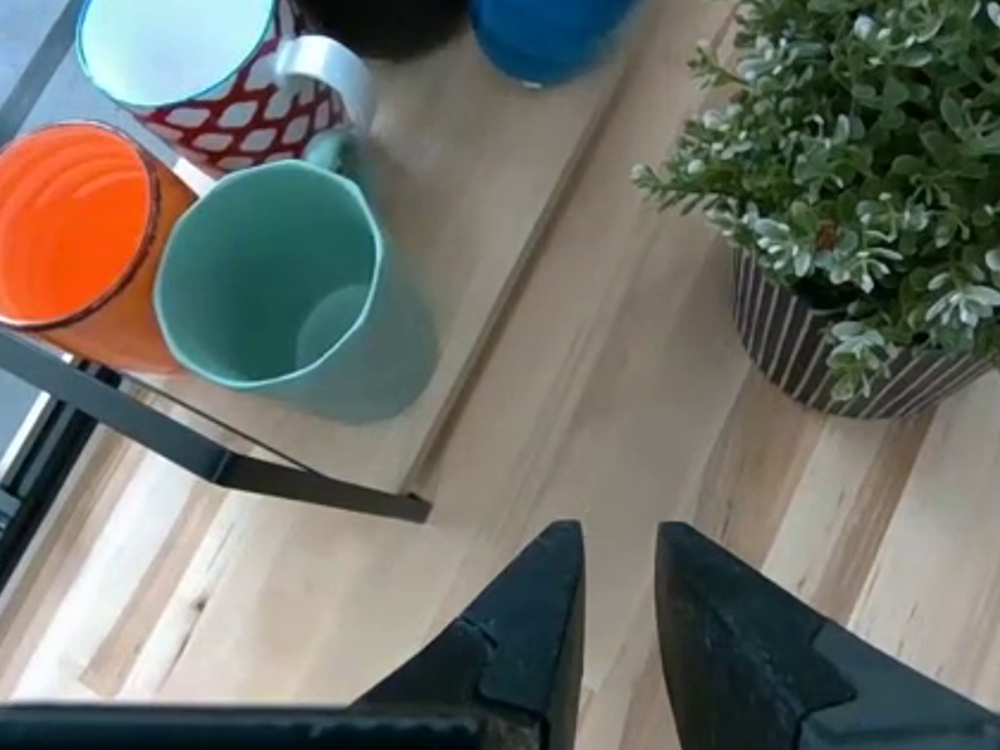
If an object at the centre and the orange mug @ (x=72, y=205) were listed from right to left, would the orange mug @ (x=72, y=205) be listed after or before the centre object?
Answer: after
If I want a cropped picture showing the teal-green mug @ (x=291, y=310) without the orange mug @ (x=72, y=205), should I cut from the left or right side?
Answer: left
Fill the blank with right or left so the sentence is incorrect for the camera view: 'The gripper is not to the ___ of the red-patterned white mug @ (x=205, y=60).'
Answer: right
